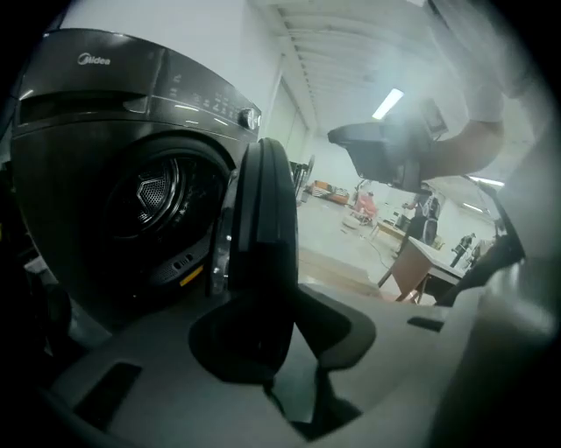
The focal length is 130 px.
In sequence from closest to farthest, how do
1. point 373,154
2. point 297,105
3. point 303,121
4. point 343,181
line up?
point 373,154
point 297,105
point 303,121
point 343,181

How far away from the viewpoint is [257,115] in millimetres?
368

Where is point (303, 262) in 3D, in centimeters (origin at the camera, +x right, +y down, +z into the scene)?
(24.7, 44.8, 137.9)

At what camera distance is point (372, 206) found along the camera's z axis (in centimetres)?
386.8

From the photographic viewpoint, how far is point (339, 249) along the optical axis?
2.024 m

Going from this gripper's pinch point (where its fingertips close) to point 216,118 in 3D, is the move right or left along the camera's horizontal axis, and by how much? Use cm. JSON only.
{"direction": "left", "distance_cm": 15.6}

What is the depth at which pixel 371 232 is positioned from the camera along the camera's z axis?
319.5 centimetres

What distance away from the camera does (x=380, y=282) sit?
1.153 m

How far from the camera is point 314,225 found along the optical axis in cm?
271.1

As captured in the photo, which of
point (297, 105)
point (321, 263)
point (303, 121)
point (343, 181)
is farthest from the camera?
point (343, 181)

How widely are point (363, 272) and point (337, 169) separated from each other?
200.07 inches

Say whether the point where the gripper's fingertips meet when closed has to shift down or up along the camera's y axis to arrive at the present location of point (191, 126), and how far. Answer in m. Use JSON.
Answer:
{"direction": "up", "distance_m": 0.242}

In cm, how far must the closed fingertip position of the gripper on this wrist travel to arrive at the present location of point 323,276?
130.2

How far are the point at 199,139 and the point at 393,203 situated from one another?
712.4cm

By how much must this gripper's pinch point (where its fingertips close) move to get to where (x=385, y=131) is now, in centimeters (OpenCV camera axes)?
(13.4, -17.7, 2.2)

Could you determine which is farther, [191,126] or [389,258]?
[389,258]

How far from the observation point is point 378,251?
232.8 cm

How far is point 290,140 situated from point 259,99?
2372 mm

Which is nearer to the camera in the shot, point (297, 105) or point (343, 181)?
point (297, 105)

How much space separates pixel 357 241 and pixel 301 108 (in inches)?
149.61

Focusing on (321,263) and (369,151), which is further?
(321,263)

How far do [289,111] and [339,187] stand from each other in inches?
153.21

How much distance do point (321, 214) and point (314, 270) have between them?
7.901 ft

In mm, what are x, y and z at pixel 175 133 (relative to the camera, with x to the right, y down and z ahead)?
(-193, -162, 177)

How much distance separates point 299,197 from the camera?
4.349 meters

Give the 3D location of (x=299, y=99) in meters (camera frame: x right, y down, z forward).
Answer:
(0.464, -3.078, 2.594)

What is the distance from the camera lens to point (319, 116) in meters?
3.761
